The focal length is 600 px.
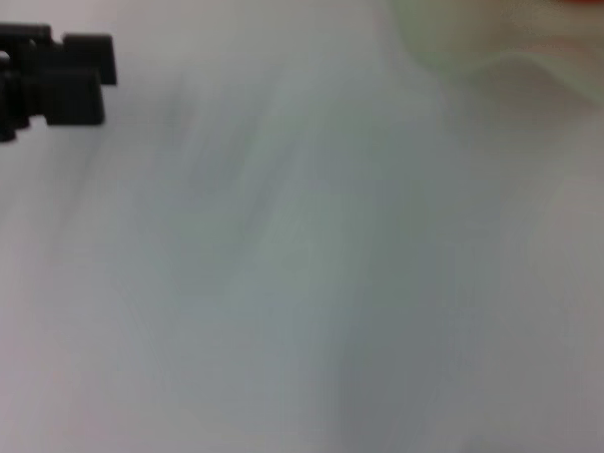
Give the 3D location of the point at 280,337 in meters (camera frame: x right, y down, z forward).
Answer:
(-0.010, 0.051, 0.276)

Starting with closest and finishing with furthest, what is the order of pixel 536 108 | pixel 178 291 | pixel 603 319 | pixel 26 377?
pixel 603 319, pixel 536 108, pixel 178 291, pixel 26 377

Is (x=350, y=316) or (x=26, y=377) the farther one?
(x=26, y=377)

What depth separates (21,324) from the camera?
0.387 metres

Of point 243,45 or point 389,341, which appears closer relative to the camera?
point 389,341

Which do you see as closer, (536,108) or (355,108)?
(536,108)

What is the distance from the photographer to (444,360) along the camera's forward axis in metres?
0.231

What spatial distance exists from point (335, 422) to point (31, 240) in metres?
0.254

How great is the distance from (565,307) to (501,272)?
26 mm

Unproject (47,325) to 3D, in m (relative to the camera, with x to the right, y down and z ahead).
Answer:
(-0.154, 0.060, 0.373)

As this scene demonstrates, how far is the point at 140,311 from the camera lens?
0.331 m

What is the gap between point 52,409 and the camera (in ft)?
1.153

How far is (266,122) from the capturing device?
0.312 metres

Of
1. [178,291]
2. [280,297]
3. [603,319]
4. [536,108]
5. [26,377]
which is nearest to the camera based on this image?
[603,319]

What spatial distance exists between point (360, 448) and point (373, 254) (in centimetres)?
7.9

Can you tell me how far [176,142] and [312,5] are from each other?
0.107 meters

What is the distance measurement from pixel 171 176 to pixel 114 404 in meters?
0.127

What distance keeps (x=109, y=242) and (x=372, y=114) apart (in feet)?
0.584

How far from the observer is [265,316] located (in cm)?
28.4

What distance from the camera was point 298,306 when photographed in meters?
0.275

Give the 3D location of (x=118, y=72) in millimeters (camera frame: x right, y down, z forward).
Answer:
(-118, -99, 394)

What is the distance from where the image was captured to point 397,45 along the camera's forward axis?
0.910 feet

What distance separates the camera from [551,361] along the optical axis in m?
0.211
